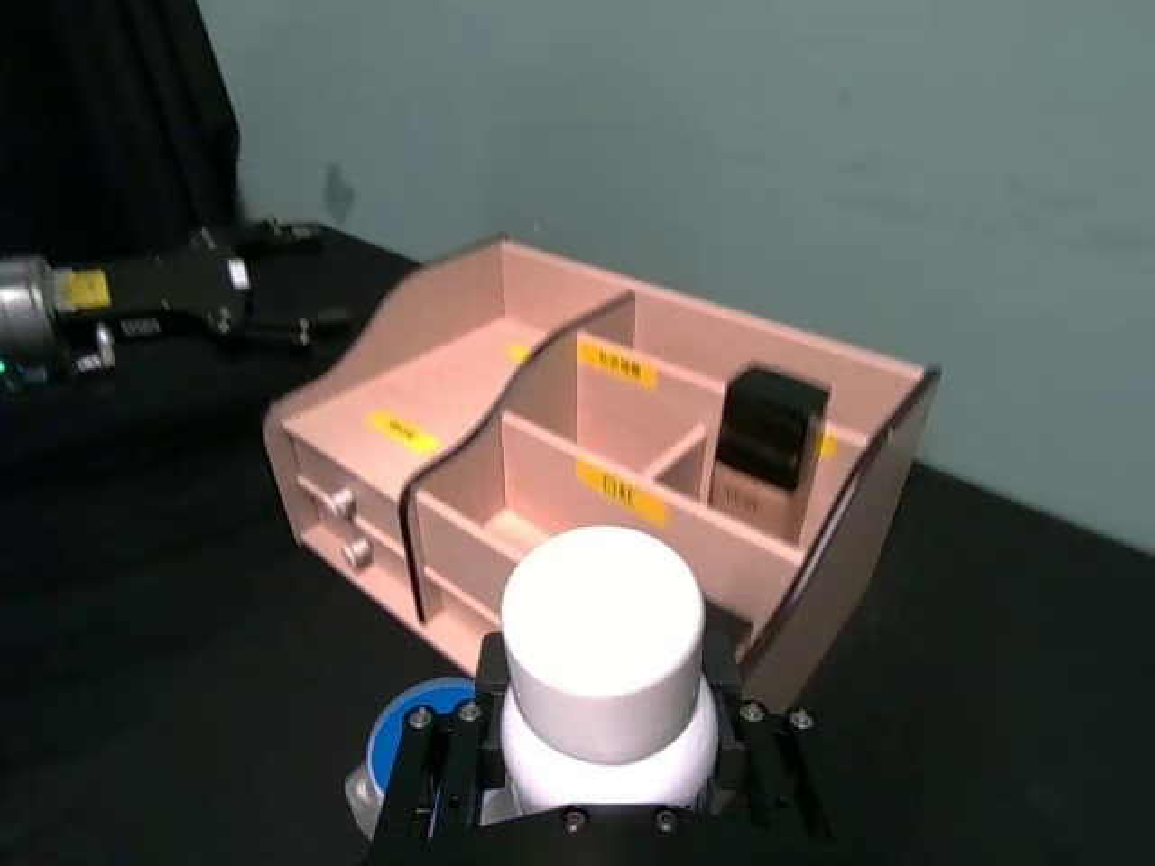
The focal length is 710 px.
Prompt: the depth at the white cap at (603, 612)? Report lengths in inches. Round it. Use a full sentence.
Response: The estimated depth of the white cap at (603, 612) from the camera is 5 inches.

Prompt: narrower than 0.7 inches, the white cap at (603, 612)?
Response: Nope

